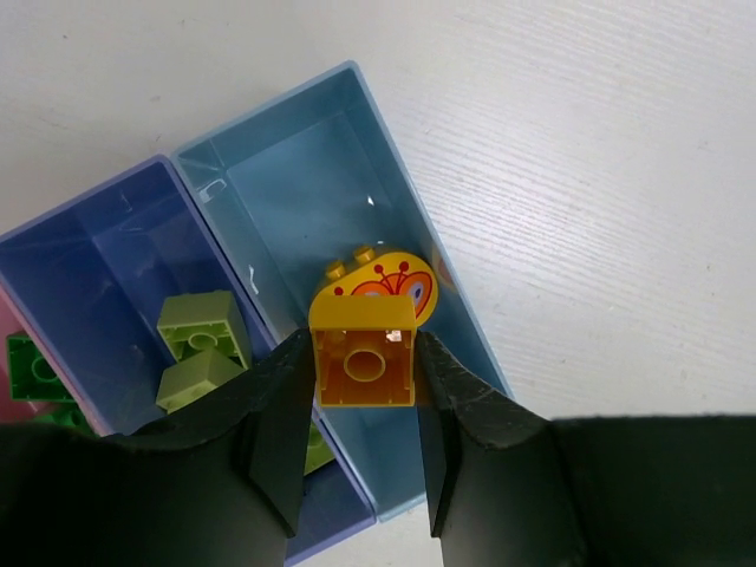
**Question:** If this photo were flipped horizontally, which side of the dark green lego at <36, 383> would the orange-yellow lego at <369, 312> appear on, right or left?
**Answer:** left

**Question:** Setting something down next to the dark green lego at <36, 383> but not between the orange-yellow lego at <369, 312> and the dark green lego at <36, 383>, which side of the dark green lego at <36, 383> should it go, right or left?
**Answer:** left

